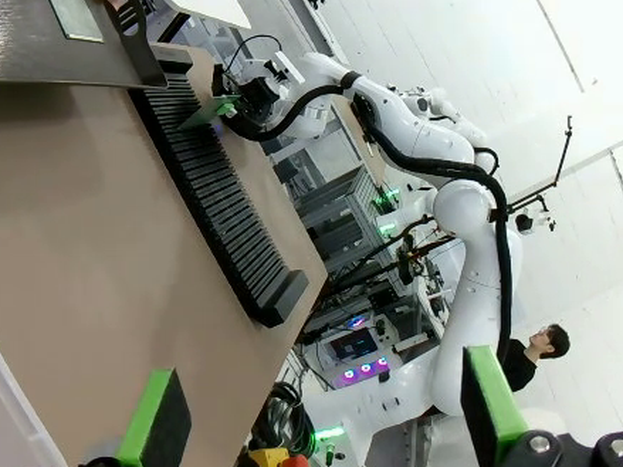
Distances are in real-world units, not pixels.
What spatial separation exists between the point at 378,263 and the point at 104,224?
7.398 ft

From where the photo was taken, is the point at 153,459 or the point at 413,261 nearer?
the point at 153,459

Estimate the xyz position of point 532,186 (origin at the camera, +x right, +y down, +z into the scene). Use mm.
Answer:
(1953, -407, 4244)

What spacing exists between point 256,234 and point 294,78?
305 millimetres

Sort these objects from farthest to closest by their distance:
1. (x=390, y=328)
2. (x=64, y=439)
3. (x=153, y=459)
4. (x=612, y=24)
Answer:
(x=612, y=24), (x=390, y=328), (x=64, y=439), (x=153, y=459)

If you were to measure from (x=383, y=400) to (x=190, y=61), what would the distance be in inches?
29.38

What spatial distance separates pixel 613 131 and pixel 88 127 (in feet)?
14.516

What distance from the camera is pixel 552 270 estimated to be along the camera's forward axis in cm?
445.6

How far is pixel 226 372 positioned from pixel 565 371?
12.691 ft

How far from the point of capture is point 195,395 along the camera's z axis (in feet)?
1.906

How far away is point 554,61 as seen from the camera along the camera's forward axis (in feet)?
12.456

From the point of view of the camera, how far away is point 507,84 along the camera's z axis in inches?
156.42

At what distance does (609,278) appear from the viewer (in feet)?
14.194

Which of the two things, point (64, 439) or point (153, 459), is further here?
point (64, 439)

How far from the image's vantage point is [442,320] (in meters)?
2.746

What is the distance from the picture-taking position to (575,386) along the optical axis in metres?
3.481

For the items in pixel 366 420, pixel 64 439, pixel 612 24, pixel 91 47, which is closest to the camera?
pixel 64 439

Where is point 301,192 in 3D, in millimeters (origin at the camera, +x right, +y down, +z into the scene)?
(-61, -255, 3180)

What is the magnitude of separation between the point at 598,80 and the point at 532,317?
2.298 meters

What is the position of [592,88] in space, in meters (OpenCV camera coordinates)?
(2.379, -1.212, 3.786)

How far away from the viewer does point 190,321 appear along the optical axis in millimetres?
637

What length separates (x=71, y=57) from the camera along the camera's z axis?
547mm

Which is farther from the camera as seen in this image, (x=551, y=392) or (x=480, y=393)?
(x=551, y=392)
